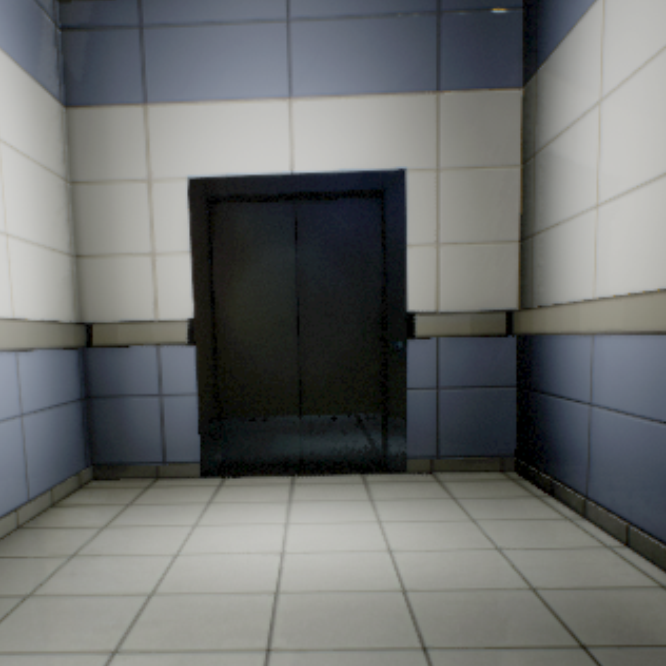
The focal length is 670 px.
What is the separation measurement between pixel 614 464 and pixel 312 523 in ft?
5.03

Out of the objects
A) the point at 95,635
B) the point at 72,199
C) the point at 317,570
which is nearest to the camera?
the point at 95,635

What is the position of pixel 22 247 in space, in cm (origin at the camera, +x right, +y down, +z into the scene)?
(-180, -47, 390)

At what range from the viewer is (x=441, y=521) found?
355 centimetres

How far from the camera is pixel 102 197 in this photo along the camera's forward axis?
15.8 feet

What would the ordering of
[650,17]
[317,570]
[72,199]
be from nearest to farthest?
1. [317,570]
2. [650,17]
3. [72,199]

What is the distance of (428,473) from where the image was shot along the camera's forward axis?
484cm

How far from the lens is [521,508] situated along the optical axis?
150 inches

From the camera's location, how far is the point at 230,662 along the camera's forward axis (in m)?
1.95

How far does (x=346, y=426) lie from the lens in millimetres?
4964

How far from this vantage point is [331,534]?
333 cm

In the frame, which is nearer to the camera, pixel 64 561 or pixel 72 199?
pixel 64 561

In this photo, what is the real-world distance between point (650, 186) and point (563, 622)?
187cm

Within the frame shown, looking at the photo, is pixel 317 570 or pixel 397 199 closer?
pixel 317 570

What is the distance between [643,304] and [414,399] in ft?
6.98

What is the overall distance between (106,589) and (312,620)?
911 millimetres

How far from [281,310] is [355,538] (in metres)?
2.12

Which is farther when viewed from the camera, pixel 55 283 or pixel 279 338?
pixel 279 338

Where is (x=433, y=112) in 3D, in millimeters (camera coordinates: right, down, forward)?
(656, -1438, 4899)

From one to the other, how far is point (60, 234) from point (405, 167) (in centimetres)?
238

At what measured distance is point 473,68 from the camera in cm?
491

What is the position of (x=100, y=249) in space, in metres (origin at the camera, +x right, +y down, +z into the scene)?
(-1.66, -0.55, 4.81)

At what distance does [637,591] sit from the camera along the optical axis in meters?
2.54
